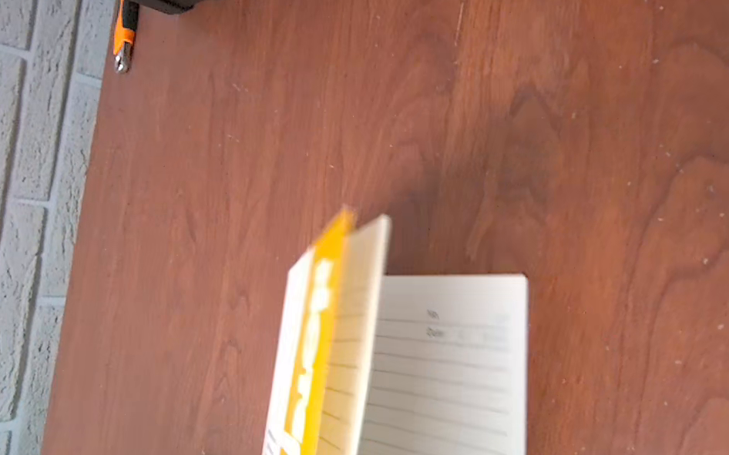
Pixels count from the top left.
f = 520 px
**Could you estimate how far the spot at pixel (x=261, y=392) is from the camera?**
32.8 cm

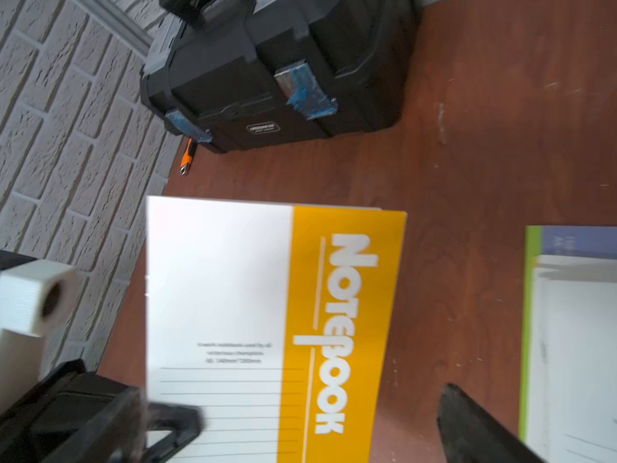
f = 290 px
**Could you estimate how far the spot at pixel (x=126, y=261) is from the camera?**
69.8 cm

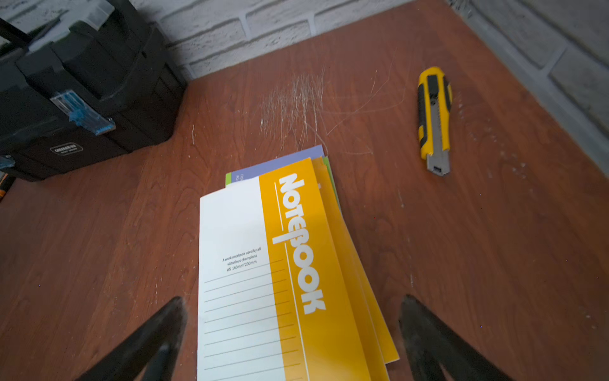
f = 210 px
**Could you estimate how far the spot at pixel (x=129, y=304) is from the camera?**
27.0 cm

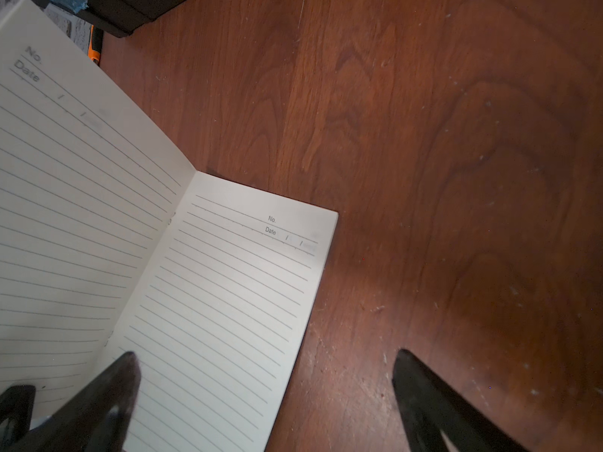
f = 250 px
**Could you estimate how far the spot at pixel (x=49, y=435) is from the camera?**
5.3 cm

